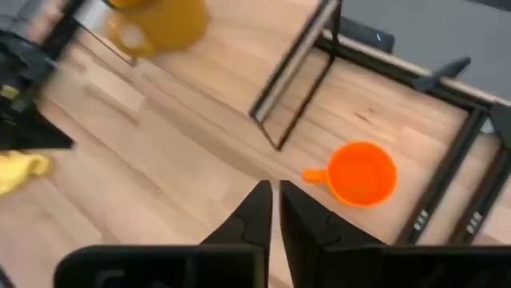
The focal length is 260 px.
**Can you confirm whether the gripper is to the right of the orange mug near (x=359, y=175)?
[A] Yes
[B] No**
[B]

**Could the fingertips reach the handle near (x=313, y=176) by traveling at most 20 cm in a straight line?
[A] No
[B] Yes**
[A]

